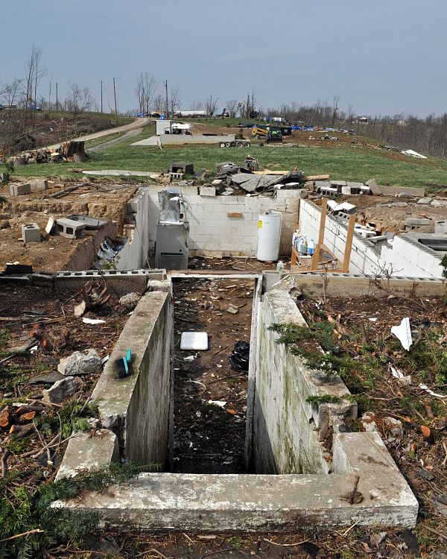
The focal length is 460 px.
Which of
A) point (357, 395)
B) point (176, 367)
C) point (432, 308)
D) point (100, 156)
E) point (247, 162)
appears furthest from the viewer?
point (100, 156)

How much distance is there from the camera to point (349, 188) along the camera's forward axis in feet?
56.6

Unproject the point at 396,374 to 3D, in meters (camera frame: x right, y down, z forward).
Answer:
(1.59, 0.87, 4.28)

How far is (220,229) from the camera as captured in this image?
16.9 metres

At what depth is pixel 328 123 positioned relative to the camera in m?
78.8

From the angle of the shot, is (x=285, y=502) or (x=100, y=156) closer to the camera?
(x=285, y=502)

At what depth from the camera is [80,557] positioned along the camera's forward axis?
2273mm

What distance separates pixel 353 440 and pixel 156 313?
2.66 meters

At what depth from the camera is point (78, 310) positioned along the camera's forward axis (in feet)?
17.7

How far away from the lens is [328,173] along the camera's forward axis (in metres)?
22.4

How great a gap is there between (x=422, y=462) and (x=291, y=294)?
289cm

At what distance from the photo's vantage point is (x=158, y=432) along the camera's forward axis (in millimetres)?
5176

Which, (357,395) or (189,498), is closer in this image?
(189,498)

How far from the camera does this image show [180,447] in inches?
270

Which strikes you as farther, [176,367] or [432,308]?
[176,367]

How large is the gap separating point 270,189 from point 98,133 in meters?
34.4

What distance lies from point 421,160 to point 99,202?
2671cm

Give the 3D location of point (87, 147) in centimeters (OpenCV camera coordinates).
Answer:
(-1024, -991, 3503)

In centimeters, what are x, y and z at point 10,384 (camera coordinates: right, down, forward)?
(-175, 86, 383)

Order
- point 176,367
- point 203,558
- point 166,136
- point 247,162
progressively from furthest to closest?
point 166,136
point 247,162
point 176,367
point 203,558

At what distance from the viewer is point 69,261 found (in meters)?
8.29

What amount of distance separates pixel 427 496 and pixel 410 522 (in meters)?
0.33

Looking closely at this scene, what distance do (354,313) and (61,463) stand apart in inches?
152
